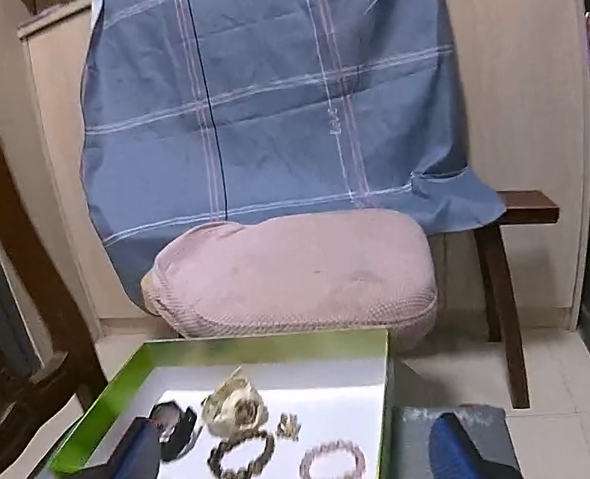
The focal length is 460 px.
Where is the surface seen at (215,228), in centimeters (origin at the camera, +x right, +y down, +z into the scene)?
(-13.7, -2.0, 78.8)

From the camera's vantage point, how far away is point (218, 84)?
1.07m

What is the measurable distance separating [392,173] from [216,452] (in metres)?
0.80

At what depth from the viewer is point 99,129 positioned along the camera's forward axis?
109.9 cm

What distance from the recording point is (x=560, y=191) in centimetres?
103.2

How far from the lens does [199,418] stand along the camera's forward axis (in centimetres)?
45.3

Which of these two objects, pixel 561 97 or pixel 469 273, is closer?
pixel 561 97

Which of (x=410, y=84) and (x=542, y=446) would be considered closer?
(x=542, y=446)

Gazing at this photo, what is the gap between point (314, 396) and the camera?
1.486 feet

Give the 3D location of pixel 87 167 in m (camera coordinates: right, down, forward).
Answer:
(-0.522, -0.196, 1.079)

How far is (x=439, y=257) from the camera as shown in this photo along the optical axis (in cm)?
118.2

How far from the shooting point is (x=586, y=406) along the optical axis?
2.858 feet

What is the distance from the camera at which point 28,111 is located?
4.106 ft

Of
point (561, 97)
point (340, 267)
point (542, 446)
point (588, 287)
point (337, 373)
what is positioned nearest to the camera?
point (337, 373)

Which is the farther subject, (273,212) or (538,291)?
(538,291)

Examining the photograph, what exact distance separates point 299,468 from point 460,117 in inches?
35.05

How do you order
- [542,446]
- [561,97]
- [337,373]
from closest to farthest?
[337,373], [542,446], [561,97]

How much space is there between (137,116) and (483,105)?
84.8 centimetres

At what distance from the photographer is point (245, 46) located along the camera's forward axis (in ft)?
3.41

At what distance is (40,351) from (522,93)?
1605 millimetres

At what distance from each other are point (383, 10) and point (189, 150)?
1.873 feet

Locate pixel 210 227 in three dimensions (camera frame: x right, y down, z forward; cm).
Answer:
(-14.6, -2.3, 78.7)

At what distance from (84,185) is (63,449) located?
0.87 metres
